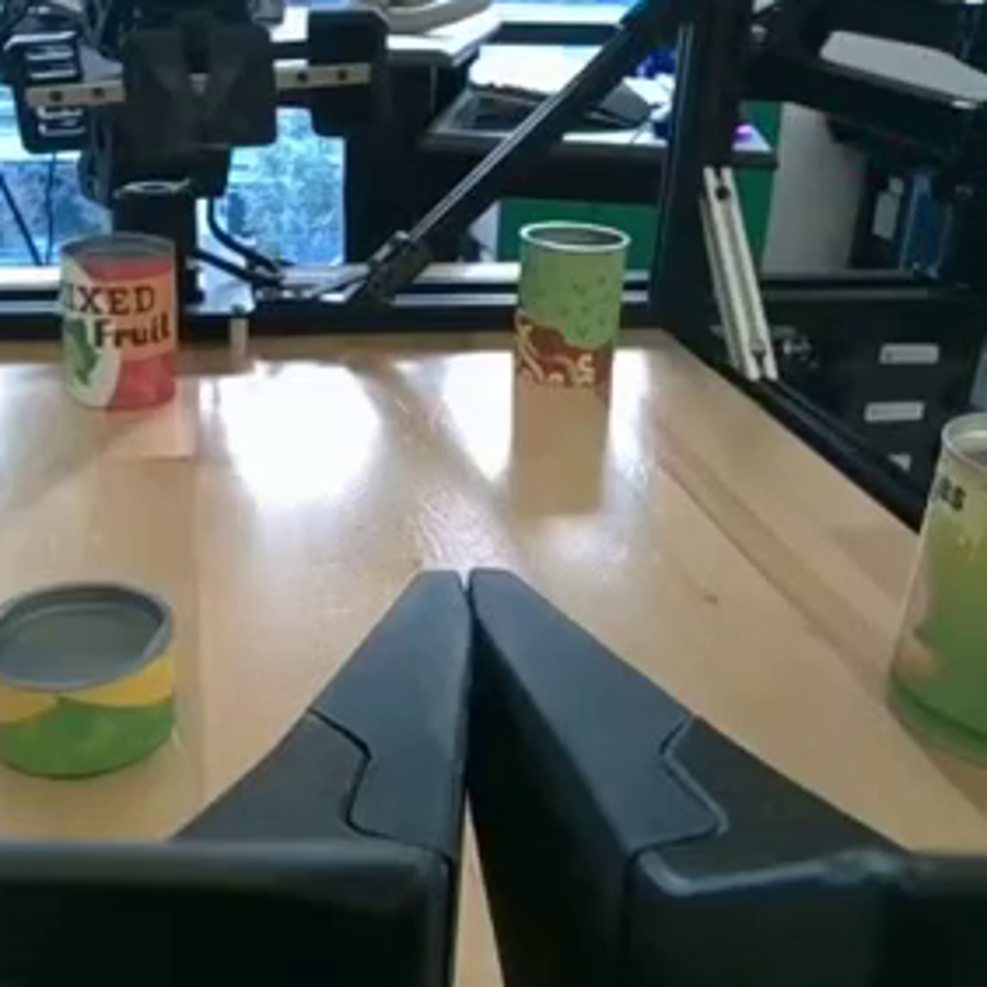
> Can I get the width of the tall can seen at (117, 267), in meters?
0.061
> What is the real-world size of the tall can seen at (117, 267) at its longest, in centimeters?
9.5
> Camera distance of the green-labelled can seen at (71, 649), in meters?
0.376
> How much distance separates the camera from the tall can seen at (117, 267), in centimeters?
60.9
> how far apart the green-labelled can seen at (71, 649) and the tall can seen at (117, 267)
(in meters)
0.283
